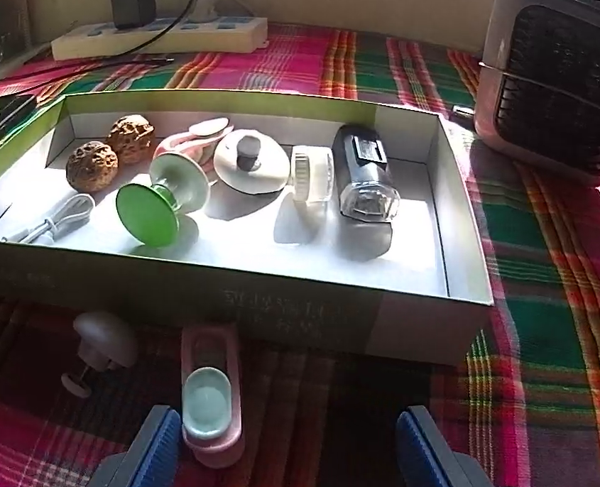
Seen from the camera, of the spot at (559, 478) and the spot at (267, 5) the further one is the spot at (267, 5).
From the lens, the spot at (193, 141) is about 22.4 cm away.
Between the spot at (187, 123) and the spot at (138, 297), the one that comes first in depth is the spot at (138, 297).
The spot at (244, 84) sits 34.3 cm from the camera.
distance from the spot at (187, 123) to the spot at (193, 141) is roughly 4.2 cm
Looking through the camera, the spot at (202, 299) is about 14.4 cm away.
distance from the spot at (244, 84) to the spot at (267, 5) is roughly 25.1 cm
